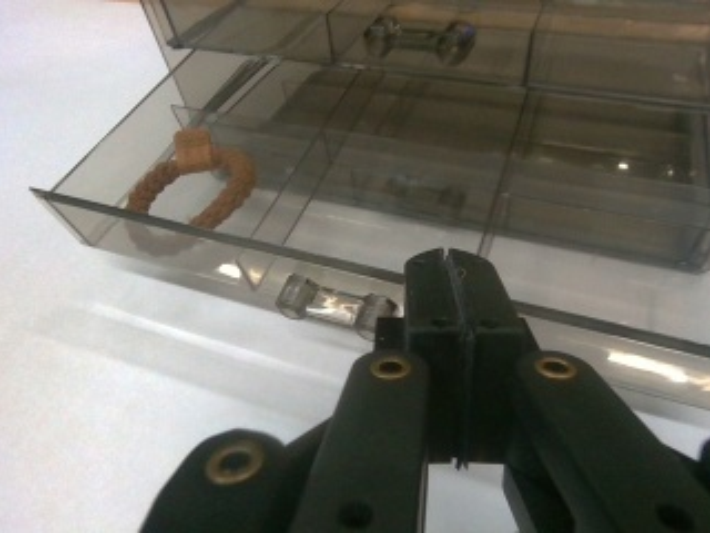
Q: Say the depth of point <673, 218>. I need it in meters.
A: 0.170 meters from the camera.
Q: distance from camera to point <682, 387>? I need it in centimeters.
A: Approximately 10.2 centimeters.
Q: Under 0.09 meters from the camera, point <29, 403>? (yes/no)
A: No.
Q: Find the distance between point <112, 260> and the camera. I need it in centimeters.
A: Roughly 23.1 centimeters from the viewpoint.
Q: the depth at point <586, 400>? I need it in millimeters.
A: Looks like 62 millimeters.
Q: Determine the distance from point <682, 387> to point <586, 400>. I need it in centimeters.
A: Somewhere around 6.0 centimeters.
